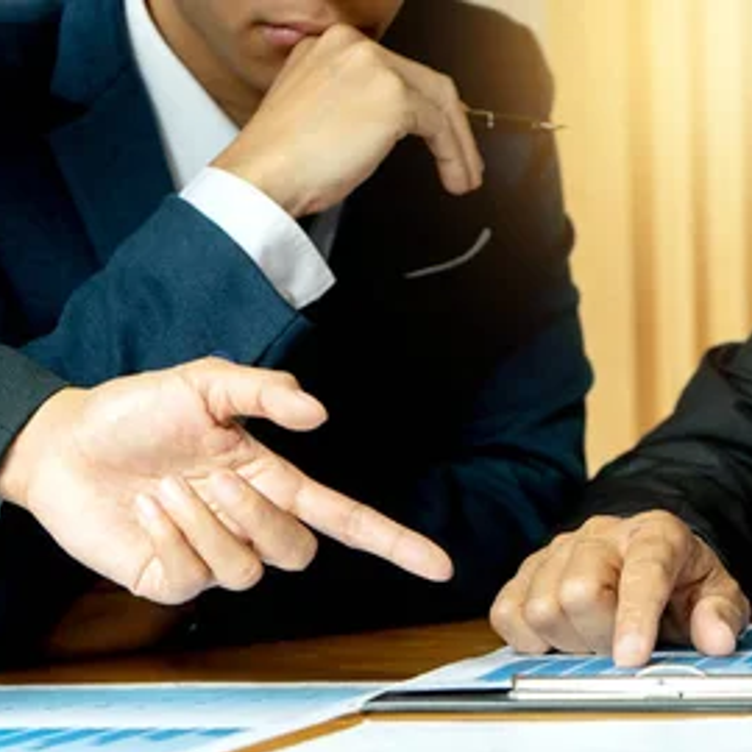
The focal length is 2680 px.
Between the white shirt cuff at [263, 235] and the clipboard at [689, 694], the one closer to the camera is the clipboard.
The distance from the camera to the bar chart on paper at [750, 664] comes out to 1047 millimeters.
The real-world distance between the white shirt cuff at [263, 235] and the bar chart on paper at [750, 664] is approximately 347 millimeters.
